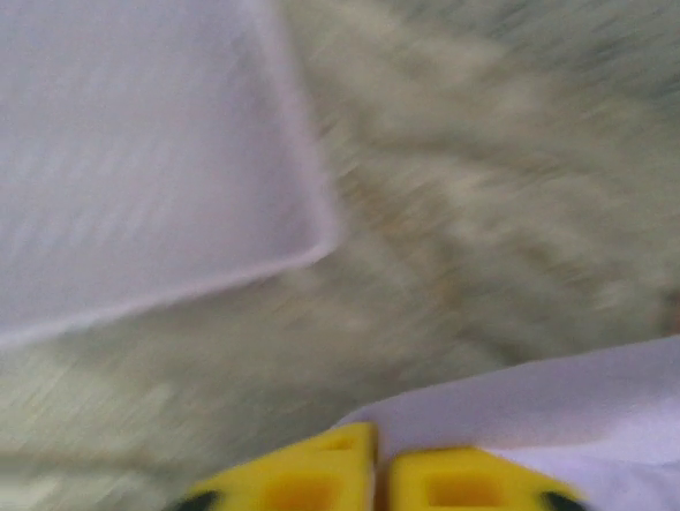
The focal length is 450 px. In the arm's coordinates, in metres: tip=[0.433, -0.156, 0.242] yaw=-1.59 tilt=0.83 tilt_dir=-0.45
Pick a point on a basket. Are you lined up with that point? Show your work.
Basket: at (138, 150)
Going straight down, the gripper lands at: (239, 425)
Gap right in the image: about -0.078 m
Gap up in the image: about 0.165 m
Image right, in the arm's axes = (cos(yaw), sin(yaw)) = (cos(-1.59), sin(-1.59)) = (-0.019, -1.000)
Image up, in the arm's axes = (-sin(yaw), cos(yaw)) = (1.000, -0.019)
Move = gap right * image right + gap up * image up = -0.078 * (-0.019, -1.000) + 0.165 * (1.000, -0.019) = (0.166, 0.075) m
New position = tip + move = (0.433, -0.156) + (0.166, 0.075) = (0.599, -0.081) m
Distance to move = sqrt(0.166^2 + 0.075^2) = 0.182 m
Lined up (within 0.02 m)? 0.182 >= 0.02, so no
